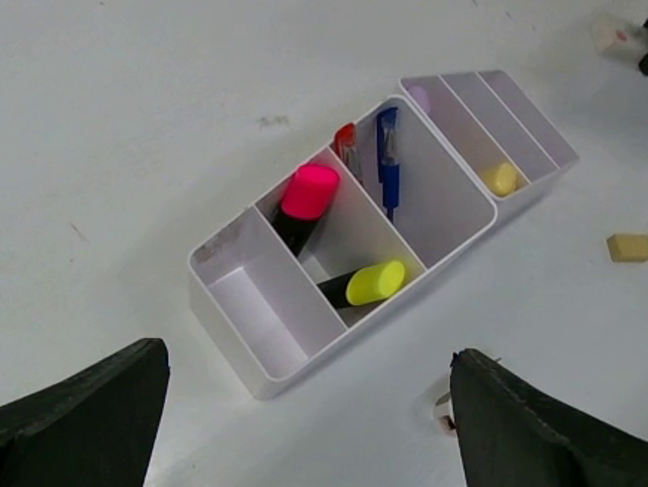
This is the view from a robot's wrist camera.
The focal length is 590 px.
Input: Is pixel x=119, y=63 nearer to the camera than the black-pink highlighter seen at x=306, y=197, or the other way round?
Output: the black-pink highlighter seen at x=306, y=197
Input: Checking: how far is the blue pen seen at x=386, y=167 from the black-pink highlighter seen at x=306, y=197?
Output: around 5.6 cm
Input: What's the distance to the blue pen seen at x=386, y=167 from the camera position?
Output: around 36.6 cm
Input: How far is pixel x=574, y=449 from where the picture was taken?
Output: around 7.8 cm
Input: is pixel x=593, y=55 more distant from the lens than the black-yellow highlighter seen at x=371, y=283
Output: yes
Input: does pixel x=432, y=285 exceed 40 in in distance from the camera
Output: no
